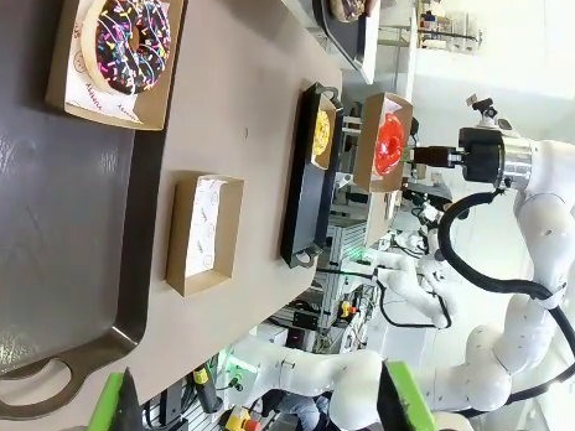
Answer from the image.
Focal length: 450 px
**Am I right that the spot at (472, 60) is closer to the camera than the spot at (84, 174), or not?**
nope

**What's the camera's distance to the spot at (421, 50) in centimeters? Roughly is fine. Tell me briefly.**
Depth: 425cm.

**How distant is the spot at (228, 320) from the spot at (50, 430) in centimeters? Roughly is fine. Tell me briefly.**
Estimated: 39cm.

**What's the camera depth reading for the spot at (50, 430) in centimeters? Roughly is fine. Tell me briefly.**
It's 35cm away.

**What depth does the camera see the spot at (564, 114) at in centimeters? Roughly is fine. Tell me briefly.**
The camera is 383cm from the spot at (564, 114).

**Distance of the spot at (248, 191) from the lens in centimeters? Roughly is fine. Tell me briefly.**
I'd estimate 71cm.

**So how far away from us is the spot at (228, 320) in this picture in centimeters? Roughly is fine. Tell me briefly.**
Roughly 71cm.

